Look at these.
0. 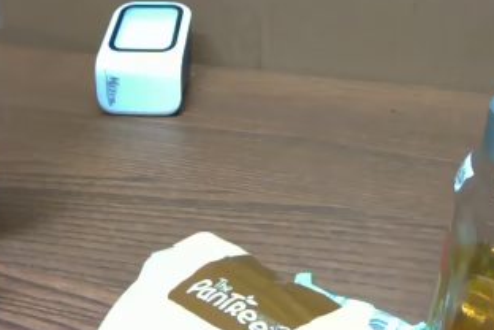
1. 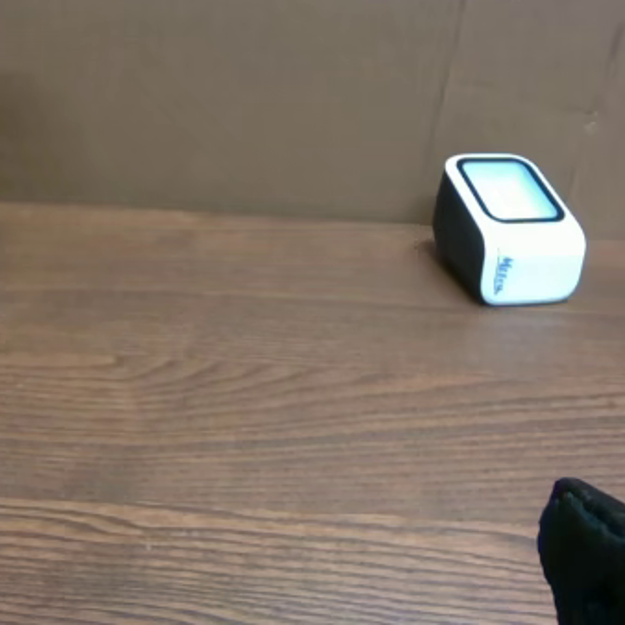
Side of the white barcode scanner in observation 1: right.
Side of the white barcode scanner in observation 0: left.
